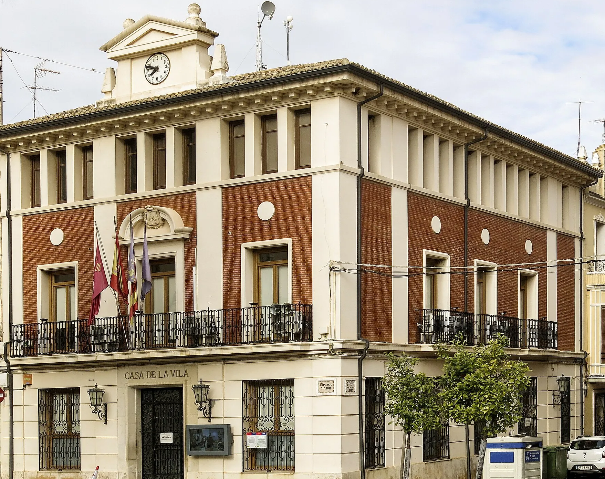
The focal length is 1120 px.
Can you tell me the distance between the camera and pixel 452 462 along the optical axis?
100 feet

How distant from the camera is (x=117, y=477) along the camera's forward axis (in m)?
29.3

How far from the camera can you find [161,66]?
99.5 ft

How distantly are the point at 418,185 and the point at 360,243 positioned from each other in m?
3.42

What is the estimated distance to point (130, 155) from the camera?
30812mm

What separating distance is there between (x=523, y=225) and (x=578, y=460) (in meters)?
7.83

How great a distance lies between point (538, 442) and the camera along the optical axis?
2853 centimetres

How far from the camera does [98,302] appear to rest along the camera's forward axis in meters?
29.1

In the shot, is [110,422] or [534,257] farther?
[534,257]

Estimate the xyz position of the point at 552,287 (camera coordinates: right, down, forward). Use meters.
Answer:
(8.27, 1.57, 37.10)

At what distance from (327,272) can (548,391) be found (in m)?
12.8

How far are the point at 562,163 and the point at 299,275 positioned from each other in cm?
1381

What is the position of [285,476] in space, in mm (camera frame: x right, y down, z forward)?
(-402, 5646, 26755)

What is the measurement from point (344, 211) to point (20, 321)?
10.6m

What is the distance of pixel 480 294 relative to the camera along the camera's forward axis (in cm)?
3317

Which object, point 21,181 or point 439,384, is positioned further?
point 21,181

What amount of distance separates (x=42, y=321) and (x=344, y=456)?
9.91 m

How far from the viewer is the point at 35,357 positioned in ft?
101

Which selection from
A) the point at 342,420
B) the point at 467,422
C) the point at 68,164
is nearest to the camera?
the point at 467,422

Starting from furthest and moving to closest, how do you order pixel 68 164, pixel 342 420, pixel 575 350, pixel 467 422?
pixel 575 350, pixel 68 164, pixel 342 420, pixel 467 422

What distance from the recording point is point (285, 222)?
90.1 ft

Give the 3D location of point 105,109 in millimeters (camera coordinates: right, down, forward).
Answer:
(-5304, -3490, 30189)
